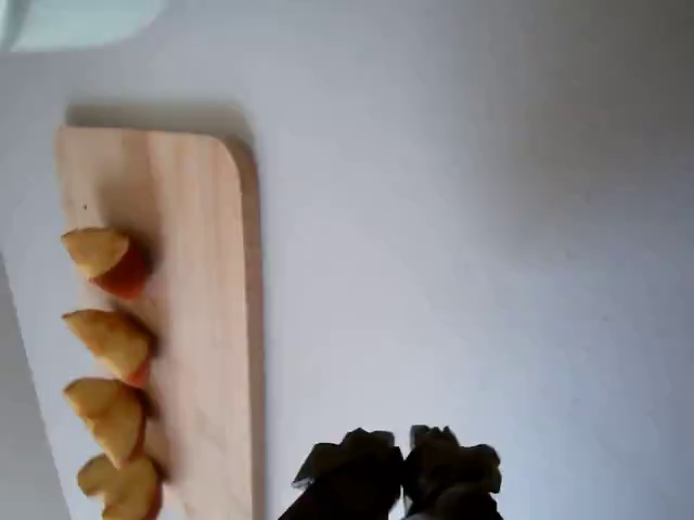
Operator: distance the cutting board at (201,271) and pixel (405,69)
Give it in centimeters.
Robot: 12.2 cm
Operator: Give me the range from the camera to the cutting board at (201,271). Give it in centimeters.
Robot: 18.2 cm
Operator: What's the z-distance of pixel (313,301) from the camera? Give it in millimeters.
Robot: 156 mm
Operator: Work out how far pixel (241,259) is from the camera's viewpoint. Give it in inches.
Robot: 6.4 in
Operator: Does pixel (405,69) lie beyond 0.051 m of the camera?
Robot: yes
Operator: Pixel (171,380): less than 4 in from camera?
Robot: no
